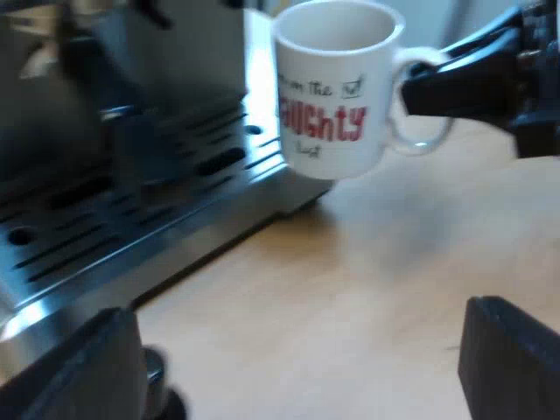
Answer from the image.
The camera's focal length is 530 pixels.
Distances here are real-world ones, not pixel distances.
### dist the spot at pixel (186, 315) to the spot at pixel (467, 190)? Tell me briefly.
Around 32.9 centimetres, point to point.

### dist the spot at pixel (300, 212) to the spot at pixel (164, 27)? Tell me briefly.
Around 21.0 centimetres, point to point.

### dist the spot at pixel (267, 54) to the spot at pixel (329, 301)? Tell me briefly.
Around 44.0 centimetres, point to point.

